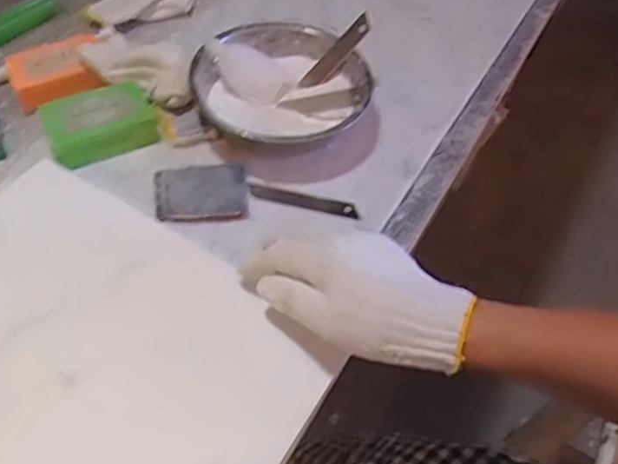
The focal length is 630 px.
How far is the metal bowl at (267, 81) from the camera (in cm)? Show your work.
Edge pixels: (190, 82), (374, 82)
Actual size ≈ 17.3 cm
Size in the image = 374 − 190 = 184 px
Distance from the camera = focal length × actual size / size in the image = 630 × 17.3 / 184 = 59.2 cm
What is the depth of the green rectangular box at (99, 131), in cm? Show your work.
Edge pixels: (48, 139), (152, 107)
Actual size ≈ 9.8 cm
Size in the image = √((152 − 48)² + (139 − 107)²) = 109 px
Distance from the camera = focal length × actual size / size in the image = 630 × 9.8 / 109 = 56.6 cm
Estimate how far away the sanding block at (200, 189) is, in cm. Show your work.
Edge pixels: (154, 196), (248, 190)
Actual size ≈ 8.0 cm
Size in the image = √((248 − 154)² + (196 − 190)²) = 94 px
Distance from the camera = focal length × actual size / size in the image = 630 × 8.0 / 94 = 53.6 cm
